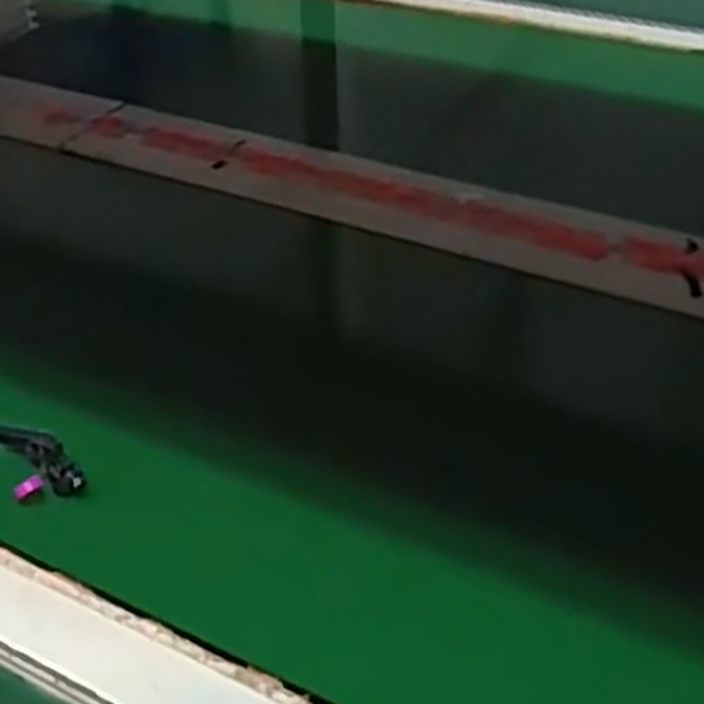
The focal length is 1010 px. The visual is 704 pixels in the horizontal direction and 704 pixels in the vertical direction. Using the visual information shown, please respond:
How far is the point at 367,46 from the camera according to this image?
0.93 m

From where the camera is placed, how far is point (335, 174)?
2.250 feet

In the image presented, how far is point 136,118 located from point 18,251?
1.975ft

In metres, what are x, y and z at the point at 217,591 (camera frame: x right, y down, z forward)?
(-0.074, 0.132, 0.554)

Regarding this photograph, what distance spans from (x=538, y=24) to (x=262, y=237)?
1.799ft

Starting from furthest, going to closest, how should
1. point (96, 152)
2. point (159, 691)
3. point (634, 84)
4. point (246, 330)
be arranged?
point (246, 330) → point (634, 84) → point (96, 152) → point (159, 691)

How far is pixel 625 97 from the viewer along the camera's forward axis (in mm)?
907

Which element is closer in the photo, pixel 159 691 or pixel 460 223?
pixel 159 691

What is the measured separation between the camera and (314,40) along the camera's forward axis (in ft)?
3.06

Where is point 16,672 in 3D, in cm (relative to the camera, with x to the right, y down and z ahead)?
(-12.3, 11.8, 36.5)

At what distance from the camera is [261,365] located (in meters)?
1.54

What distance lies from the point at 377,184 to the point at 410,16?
0.35 meters

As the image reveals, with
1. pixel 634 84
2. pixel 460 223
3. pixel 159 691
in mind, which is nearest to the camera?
pixel 159 691

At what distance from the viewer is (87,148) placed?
2.337 ft

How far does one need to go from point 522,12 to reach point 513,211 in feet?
1.20

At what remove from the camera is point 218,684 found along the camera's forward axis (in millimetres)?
360

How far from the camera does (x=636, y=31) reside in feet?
2.96

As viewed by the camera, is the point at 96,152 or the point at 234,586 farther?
the point at 96,152

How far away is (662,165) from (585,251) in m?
0.41

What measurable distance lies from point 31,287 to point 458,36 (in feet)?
2.29

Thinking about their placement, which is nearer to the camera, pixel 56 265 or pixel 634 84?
pixel 634 84

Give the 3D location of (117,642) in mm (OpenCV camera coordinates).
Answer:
(-88, 109, 374)

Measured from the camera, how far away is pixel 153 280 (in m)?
1.40
